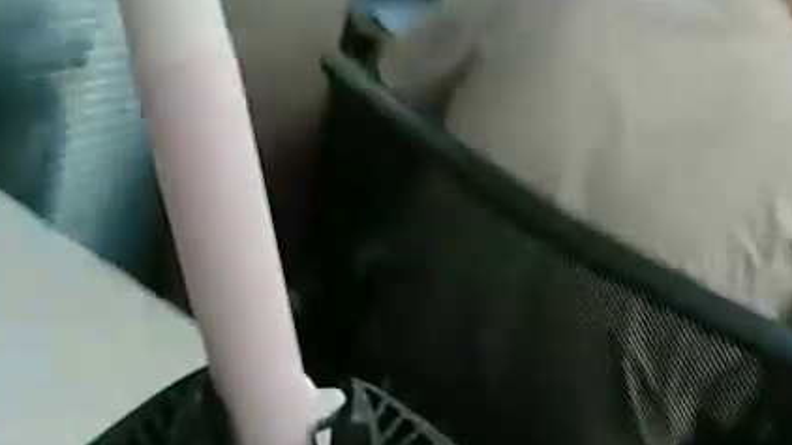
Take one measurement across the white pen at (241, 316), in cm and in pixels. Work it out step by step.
Physical size ≈ 1.4 cm
Endpoints: (200, 327), (289, 304)
Apparent size = sqrt((289 - 200)^2 + (327 - 304)^2) = 92 px
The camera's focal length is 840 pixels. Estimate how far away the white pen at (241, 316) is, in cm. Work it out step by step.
Depth = focal length * physical size / apparent size = 840 * 1.4 / 92 = 12.8 cm
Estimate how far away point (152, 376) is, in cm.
57.3
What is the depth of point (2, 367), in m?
0.533
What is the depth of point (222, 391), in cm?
13.1
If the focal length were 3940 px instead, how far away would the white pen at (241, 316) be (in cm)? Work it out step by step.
Depth = focal length * physical size / apparent size = 3940 * 1.4 / 92 = 60.0 cm
